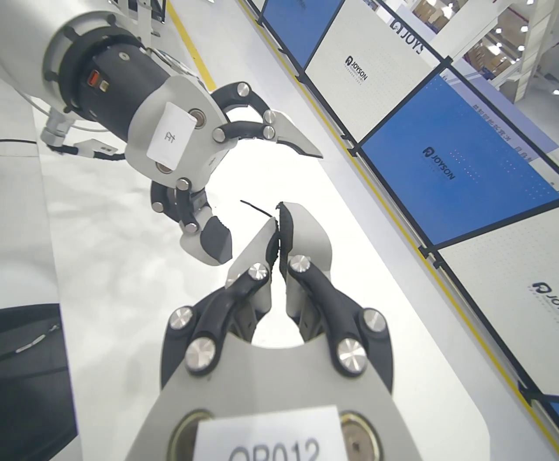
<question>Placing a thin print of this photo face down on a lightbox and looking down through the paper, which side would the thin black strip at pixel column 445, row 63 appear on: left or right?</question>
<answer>left</answer>
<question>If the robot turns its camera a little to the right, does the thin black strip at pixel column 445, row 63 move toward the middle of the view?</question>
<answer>yes</answer>
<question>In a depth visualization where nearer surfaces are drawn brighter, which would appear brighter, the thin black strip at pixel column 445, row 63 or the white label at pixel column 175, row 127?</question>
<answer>the white label</answer>
